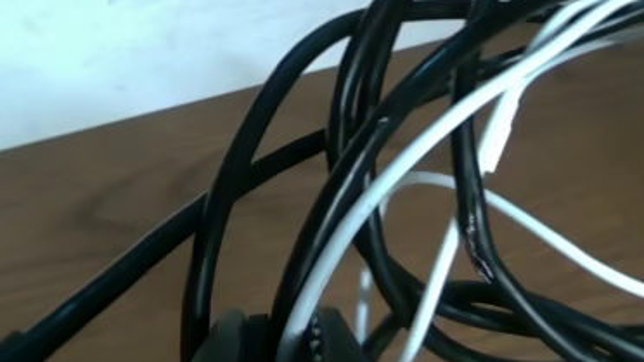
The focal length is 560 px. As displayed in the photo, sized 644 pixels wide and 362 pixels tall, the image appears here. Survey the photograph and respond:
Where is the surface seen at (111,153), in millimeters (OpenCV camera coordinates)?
(-205, -27, 533)

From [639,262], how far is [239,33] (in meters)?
0.41

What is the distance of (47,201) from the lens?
49.7 centimetres

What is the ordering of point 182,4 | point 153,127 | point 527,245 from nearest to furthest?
point 182,4
point 527,245
point 153,127

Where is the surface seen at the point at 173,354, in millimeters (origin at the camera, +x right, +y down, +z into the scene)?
(-114, 132, 432)

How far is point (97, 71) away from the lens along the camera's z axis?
49.8 centimetres

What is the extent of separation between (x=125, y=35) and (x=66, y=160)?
138 mm

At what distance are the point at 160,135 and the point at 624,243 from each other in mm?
443

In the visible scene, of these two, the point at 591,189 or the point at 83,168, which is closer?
the point at 83,168

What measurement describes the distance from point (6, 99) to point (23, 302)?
0.18 metres

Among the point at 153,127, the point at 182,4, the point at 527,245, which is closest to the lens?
the point at 182,4

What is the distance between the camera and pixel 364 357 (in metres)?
0.08

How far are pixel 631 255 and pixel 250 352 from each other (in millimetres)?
520

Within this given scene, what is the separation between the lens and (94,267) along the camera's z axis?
46.5cm

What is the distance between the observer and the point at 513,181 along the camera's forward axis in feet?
1.82

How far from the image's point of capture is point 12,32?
432 mm

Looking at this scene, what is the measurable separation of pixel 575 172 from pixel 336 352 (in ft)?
1.80

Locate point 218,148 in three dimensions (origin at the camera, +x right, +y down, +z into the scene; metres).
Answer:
(-0.102, -0.033, 0.548)

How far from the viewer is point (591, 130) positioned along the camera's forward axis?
1.977 feet

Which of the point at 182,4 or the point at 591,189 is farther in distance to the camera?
the point at 591,189

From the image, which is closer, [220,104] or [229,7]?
[229,7]

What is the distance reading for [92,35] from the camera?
466 mm

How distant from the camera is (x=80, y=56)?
47.9cm
